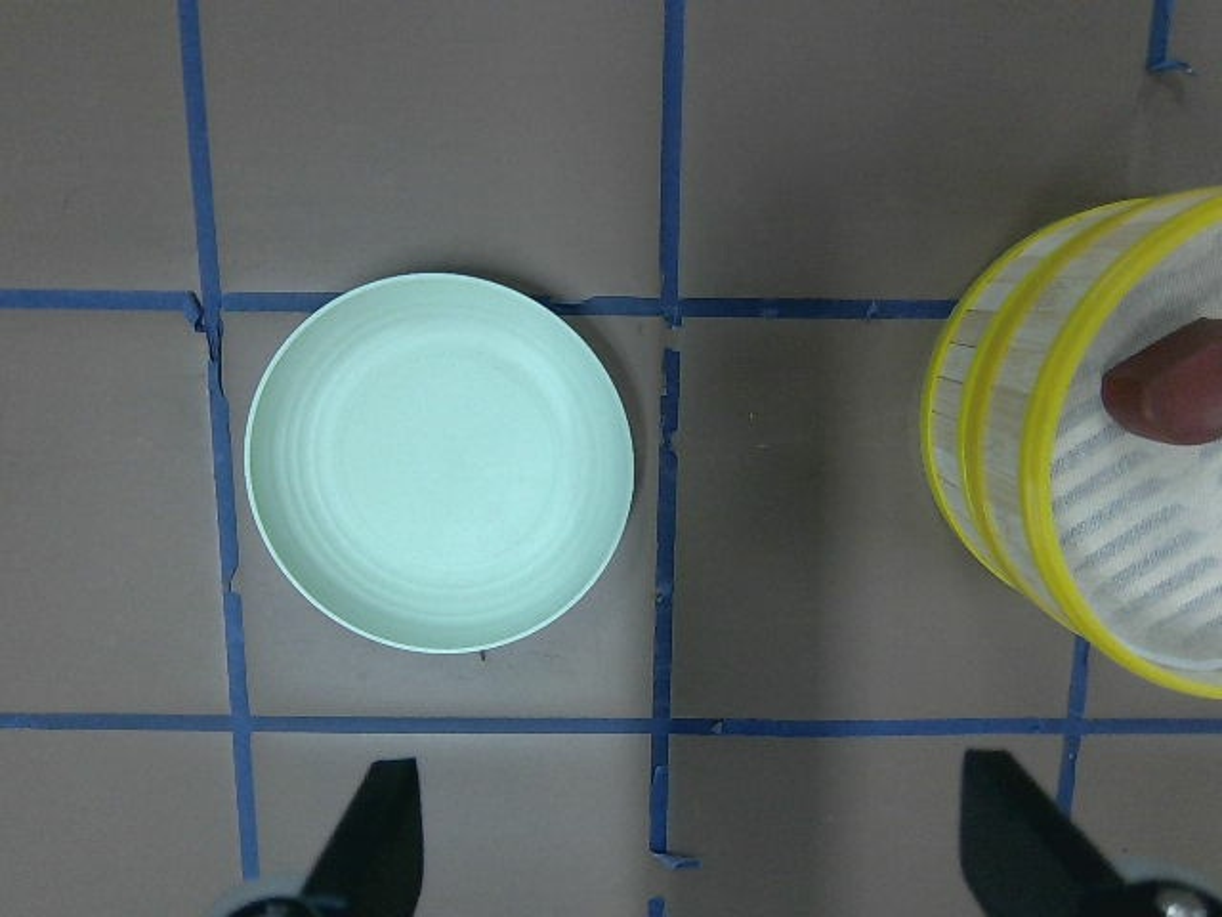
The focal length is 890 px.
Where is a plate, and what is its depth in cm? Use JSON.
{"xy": [440, 488], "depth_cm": 48.5}
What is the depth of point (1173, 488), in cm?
40.3
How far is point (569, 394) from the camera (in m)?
0.47
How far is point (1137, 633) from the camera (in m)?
0.40
